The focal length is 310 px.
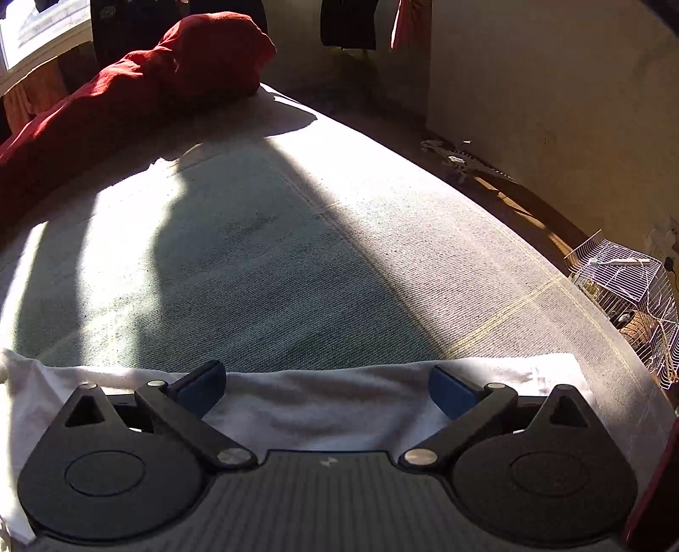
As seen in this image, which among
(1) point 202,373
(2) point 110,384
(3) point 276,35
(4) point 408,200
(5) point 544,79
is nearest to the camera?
(1) point 202,373

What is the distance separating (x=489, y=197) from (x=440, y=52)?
2.323 feet

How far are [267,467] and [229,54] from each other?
61.8 centimetres

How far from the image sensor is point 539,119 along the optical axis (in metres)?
0.800

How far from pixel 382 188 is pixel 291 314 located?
5.96 inches

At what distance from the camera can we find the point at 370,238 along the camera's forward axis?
222 mm

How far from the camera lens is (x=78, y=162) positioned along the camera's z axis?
1.313 ft

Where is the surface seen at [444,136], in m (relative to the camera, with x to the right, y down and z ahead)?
(0.536, -0.717, 1.268)

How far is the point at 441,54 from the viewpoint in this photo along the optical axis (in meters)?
1.035

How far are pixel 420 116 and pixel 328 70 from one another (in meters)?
0.862

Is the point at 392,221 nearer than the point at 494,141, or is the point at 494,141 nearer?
the point at 392,221

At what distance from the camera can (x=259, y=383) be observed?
15.3cm

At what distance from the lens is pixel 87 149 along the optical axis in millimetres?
399

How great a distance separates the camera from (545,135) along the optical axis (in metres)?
0.812

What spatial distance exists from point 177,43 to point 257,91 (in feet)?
0.668

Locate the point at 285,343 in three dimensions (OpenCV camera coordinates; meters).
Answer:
(-0.023, 0.028, 0.170)

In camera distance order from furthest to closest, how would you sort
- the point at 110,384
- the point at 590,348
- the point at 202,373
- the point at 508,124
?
the point at 508,124
the point at 590,348
the point at 110,384
the point at 202,373

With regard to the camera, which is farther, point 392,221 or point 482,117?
point 482,117

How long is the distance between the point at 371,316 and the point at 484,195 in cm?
110.5

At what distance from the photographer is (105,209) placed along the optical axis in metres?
0.286

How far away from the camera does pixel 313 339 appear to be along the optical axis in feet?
0.558

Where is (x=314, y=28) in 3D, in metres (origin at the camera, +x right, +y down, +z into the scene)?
(-0.097, -1.734, 1.546)

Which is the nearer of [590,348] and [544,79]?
[590,348]
